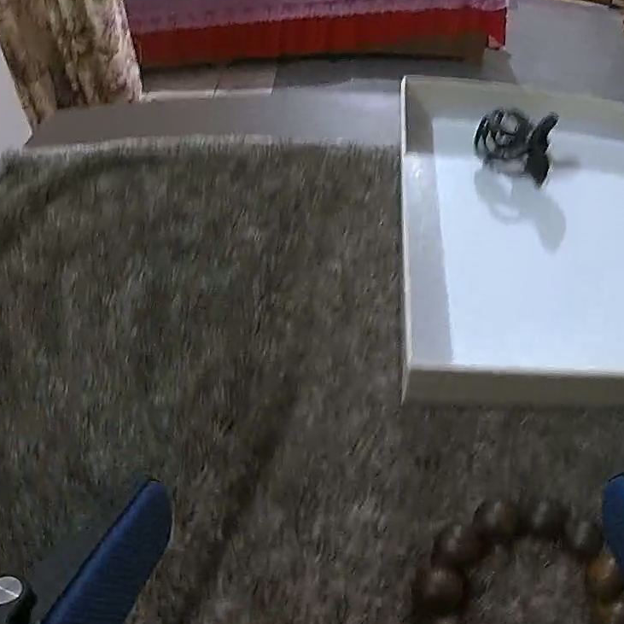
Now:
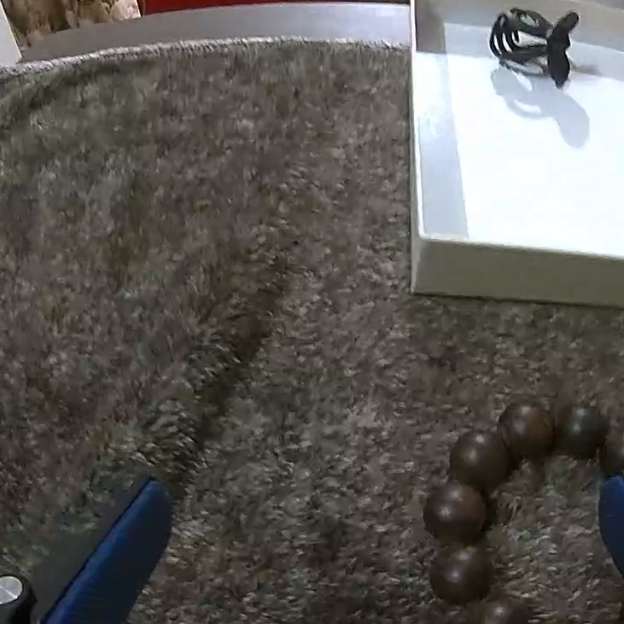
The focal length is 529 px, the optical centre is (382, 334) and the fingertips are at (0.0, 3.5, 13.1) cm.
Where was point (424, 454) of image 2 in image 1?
[413, 542]
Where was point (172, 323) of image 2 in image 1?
[199, 432]
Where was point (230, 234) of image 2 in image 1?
[244, 352]
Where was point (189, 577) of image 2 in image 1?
out of view
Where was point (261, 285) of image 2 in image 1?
[274, 397]
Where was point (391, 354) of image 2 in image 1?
[385, 458]
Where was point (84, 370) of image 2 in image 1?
[121, 468]
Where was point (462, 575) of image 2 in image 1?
out of view
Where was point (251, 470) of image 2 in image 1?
[271, 556]
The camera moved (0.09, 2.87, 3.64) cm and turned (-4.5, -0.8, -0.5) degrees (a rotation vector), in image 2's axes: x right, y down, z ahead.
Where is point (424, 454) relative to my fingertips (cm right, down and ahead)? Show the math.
Same point in image 1: (413, 542)
Lens distortion: too large to triangulate
Estimated depth ≈ 17.4 cm
Right of the camera = (x - centre x) · depth / focal length = (424 - 382) · 17.4 / 529 = 1.4 cm
Down from the camera = (y - centre y) · depth / focal length = (454 - 334) · 17.4 / 529 = 3.9 cm
From the fingertips = (right, down, depth) - fingertips = (1.4, 3.9, 17.4) - (0.0, 3.5, 13.1) = (1.4, 0.4, 4.3) cm
Between the fingers? no
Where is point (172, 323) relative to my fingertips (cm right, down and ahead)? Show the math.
Same point in image 1: (199, 432)
Lens distortion: too large to triangulate
Estimated depth ≈ 17.9 cm
Right of the camera ≈ -7.5 cm
Down from the camera ≈ -0.4 cm
From the fingertips = (right, down, depth) - fingertips = (-7.5, -0.4, 17.9) - (0.0, 3.5, 13.1) = (-7.5, -3.9, 4.8) cm
Between the fingers? no
